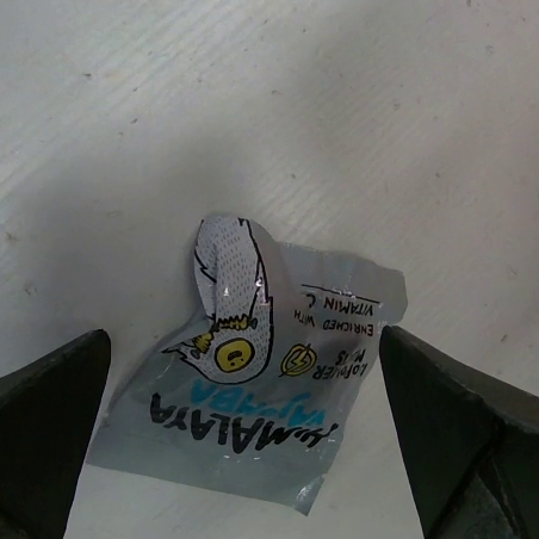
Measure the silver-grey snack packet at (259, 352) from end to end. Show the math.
True size ≈ 9.8 cm
Edge pixels: (196, 485), (309, 249)
Size in the image = √((309 - 196)² + (485 - 249)²) = 262 px
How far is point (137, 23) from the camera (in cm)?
13.5
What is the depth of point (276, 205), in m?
0.158
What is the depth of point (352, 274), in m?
0.170
